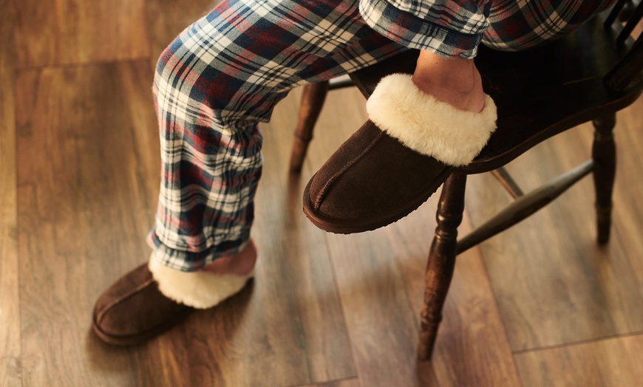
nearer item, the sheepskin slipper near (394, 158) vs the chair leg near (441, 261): the sheepskin slipper
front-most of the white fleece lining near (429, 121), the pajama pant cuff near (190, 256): the white fleece lining
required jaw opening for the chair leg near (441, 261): 4 cm
